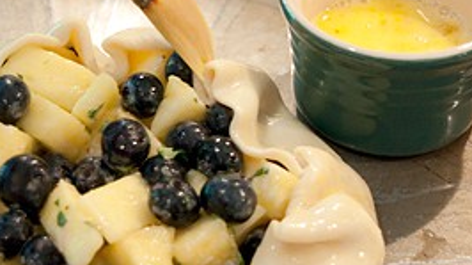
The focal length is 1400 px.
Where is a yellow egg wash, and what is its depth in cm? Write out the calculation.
Location: (391, 24)
Edges: (313, 18), (462, 31)
Apparent span = sqrt((462 - 313)^2 + (31 - 18)^2) = 150 px
Physical span: about 5.3 cm
Distance from the camera = focal length * physical span / apparent span = 1400 * 5.3 / 150 = 49.5 cm
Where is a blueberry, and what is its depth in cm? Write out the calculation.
Location: (25, 184)
Edges: (11, 159), (38, 217)
Apparent span = sqrt((38 - 11)^2 + (217 - 159)^2) = 64 px
Physical span: about 2.0 cm
Distance from the camera = focal length * physical span / apparent span = 1400 * 2.0 / 64 = 43.8 cm
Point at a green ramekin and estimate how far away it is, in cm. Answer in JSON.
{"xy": [385, 77], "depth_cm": 45.6}
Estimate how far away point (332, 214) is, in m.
0.43
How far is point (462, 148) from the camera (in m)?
0.49
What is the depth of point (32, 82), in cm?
47.1
